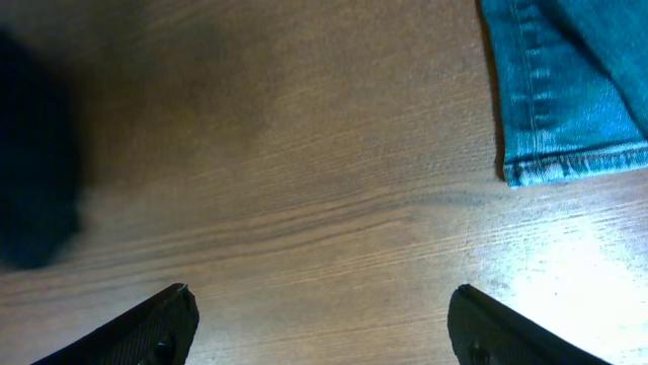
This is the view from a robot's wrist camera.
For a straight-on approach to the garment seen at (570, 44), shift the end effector 14 cm right and 7 cm up.
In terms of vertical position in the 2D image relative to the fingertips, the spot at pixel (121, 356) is further down.
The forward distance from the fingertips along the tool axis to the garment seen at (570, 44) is 13 cm.
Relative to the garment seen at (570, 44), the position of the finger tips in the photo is lower.
